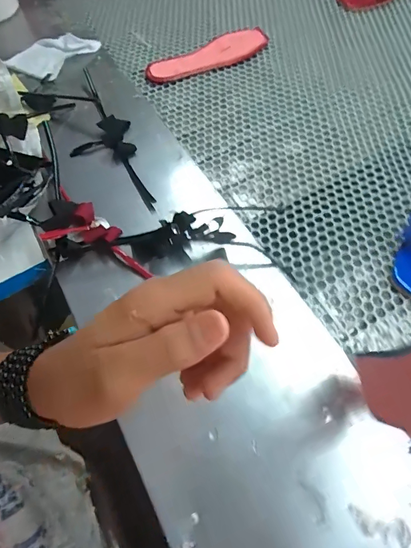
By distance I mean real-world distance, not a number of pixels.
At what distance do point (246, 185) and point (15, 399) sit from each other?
441mm

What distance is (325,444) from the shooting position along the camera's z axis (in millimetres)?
400

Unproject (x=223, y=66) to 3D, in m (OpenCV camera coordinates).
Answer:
(0.034, -0.404, 0.689)

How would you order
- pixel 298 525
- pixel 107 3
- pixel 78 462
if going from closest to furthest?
1. pixel 298 525
2. pixel 78 462
3. pixel 107 3

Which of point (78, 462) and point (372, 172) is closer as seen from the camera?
point (78, 462)

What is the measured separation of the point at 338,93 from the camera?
64.6 centimetres

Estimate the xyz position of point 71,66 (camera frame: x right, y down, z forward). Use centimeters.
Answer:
(-23.7, -36.9, 62.4)

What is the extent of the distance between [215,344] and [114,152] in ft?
1.49

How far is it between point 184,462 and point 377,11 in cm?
93.8

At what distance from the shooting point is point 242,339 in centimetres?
21.1

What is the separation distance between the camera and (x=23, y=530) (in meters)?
0.39

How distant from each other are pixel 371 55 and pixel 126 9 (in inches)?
26.87

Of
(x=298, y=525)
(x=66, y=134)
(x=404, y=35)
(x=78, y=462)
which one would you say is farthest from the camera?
(x=404, y=35)

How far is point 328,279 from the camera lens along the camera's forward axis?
0.50 metres

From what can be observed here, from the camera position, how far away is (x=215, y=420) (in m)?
0.40

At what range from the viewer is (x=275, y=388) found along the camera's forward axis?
1.388 ft

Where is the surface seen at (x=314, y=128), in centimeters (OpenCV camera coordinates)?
(18.3, -24.8, 61.9)

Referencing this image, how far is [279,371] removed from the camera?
1.415 feet

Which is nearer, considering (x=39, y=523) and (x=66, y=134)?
(x=39, y=523)

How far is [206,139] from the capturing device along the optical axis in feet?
2.00

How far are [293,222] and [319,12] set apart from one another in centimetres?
59.9

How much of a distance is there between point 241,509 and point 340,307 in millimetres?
247

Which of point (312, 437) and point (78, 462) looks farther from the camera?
point (78, 462)
